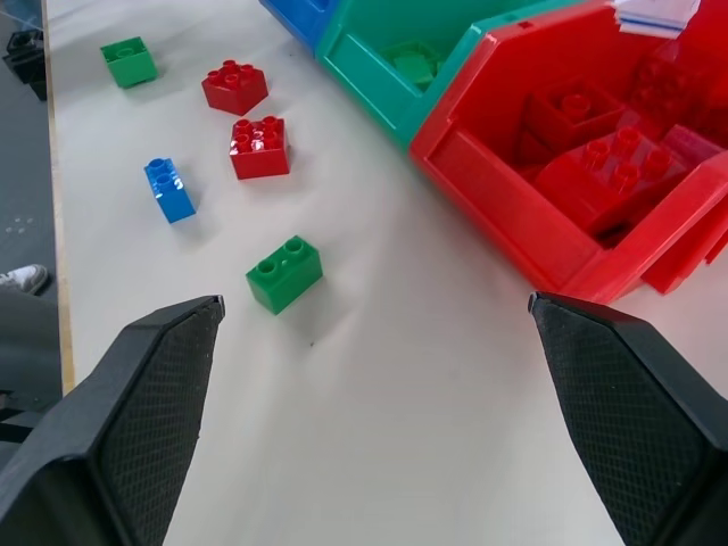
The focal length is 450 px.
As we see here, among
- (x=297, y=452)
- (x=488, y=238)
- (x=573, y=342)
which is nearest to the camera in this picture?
(x=573, y=342)

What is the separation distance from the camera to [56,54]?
0.395 metres

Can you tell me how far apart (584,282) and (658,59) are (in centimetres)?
16.5

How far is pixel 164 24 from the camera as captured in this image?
16.74 inches

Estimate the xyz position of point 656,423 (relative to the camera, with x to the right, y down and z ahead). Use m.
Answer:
(0.042, 0.022, 0.063)

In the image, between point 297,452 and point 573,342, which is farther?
point 297,452

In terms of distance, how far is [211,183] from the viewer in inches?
10.89

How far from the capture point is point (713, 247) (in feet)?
0.621

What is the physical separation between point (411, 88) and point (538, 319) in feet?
0.584

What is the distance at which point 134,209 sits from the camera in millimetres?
267

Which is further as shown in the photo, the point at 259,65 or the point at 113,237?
the point at 259,65

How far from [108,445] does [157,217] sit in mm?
229

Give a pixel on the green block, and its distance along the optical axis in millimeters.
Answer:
(286, 274), 205 millimeters

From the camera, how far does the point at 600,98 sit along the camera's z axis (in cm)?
22.8

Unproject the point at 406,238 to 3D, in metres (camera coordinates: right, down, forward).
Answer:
(0.026, -0.017, 0.235)

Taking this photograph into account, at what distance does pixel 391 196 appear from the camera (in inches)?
10.03

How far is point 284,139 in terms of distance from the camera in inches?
10.89

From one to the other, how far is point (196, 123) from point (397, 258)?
0.190 meters
